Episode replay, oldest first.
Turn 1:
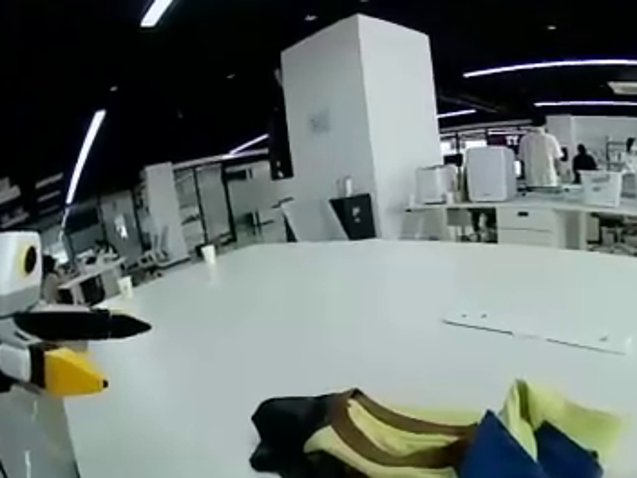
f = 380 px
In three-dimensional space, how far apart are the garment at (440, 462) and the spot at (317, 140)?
approximately 3.2 m
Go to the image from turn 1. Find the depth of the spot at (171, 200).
approximately 6.2 m
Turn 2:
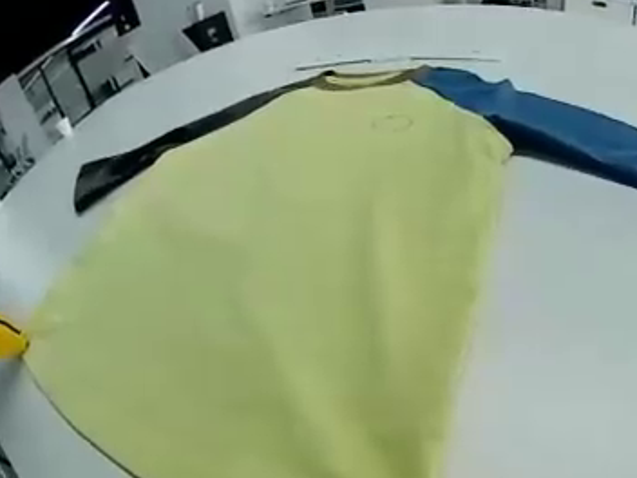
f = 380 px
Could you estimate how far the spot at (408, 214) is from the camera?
approximately 0.2 m
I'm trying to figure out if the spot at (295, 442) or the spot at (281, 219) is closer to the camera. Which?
the spot at (295, 442)
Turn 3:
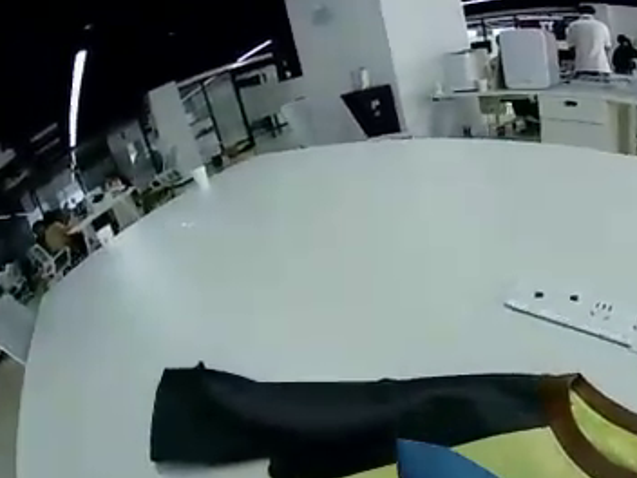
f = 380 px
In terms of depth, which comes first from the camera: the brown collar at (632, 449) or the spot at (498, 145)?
the brown collar at (632, 449)
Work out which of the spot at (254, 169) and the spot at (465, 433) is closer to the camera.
the spot at (465, 433)
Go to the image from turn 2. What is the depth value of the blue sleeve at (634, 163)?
approximately 0.2 m
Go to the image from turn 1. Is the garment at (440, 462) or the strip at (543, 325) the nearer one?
the garment
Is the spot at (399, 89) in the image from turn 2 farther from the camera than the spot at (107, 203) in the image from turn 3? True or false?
false
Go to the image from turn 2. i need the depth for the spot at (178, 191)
approximately 0.3 m
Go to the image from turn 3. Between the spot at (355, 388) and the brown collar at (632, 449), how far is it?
approximately 0.2 m
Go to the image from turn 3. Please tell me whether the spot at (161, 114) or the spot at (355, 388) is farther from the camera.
the spot at (161, 114)
